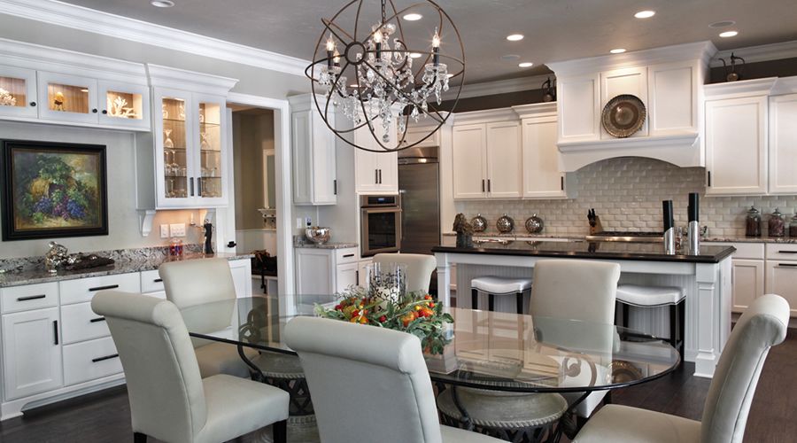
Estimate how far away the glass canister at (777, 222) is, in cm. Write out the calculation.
Endpoints: (776, 207), (776, 237)
Physical size ≈ 29.2 cm
Size in the image = 237 - 207 = 30 px
Focal length ≈ 590 px
Depth = focal length · physical size / size in the image = 590 · 29.2 / 30 = 574.3 cm
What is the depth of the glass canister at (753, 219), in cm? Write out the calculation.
Endpoints: (752, 206), (752, 237)
Physical size ≈ 31.6 cm
Size in the image = 237 - 206 = 31 px
Depth = focal length · physical size / size in the image = 590 · 31.6 / 31 = 601.4 cm
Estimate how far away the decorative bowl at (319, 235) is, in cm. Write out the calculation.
Endpoints: (304, 235), (330, 235)
Physical size ≈ 27.1 cm
Size in the image = 330 - 304 = 26 px
Depth = focal length · physical size / size in the image = 590 · 27.1 / 26 = 615.0 cm
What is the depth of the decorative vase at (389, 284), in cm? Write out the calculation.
Endpoints: (390, 263), (390, 301)
Physical size ≈ 16.2 cm
Size in the image = 301 - 263 = 38 px
Depth = focal length · physical size / size in the image = 590 · 16.2 / 38 = 251.5 cm
